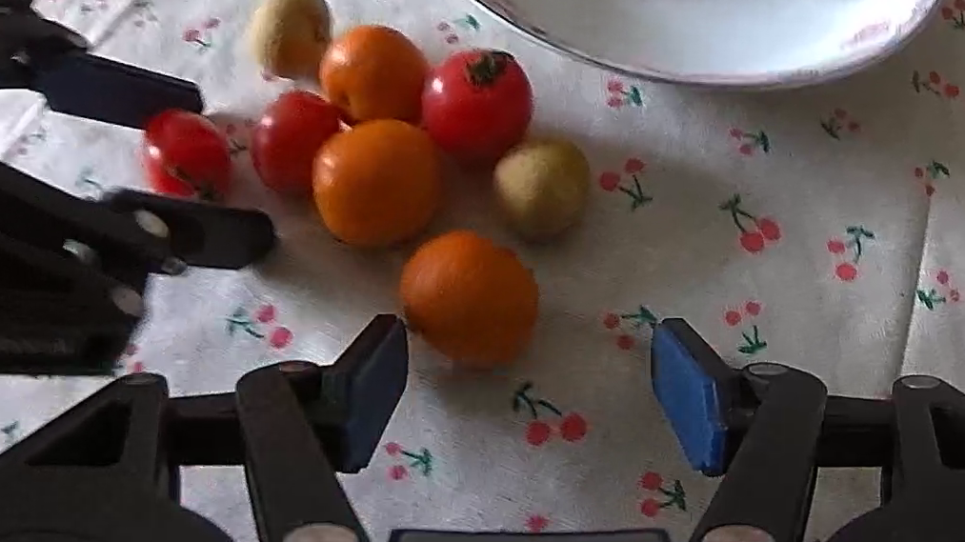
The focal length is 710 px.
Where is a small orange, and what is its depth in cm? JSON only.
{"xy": [469, 294], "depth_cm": 14.9}
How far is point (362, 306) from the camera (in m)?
0.178
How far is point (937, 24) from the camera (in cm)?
22.3
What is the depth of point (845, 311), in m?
0.171
